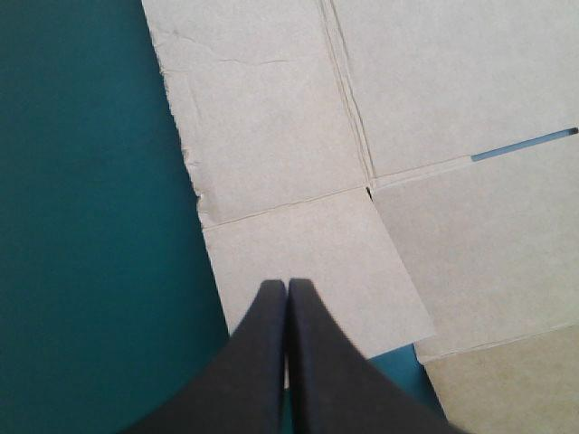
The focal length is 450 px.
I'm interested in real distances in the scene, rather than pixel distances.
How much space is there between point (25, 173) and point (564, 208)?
314 millimetres

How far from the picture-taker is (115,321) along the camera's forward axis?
266 millimetres

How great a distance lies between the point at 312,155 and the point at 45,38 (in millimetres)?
180

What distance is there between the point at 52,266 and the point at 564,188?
0.981 ft

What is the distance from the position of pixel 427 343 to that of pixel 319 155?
12.3 cm

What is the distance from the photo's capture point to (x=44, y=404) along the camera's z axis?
0.873ft

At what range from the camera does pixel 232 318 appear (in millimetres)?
251

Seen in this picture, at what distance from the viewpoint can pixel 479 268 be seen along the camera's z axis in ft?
0.83

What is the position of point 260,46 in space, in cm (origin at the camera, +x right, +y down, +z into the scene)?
(-1.5, -8.9, 26.8)

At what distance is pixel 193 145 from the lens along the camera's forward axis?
26.6 cm

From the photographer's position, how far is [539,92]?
0.26 meters

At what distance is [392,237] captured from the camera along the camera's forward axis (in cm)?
25.8

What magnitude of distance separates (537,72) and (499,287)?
12.3cm

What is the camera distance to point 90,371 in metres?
0.27

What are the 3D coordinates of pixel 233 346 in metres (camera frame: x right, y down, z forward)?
(-0.010, 0.028, 0.083)

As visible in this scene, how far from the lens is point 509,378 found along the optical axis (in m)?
0.25

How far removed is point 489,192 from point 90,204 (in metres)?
0.23

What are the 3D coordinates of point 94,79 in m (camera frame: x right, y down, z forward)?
(-0.116, -0.071, 0.275)
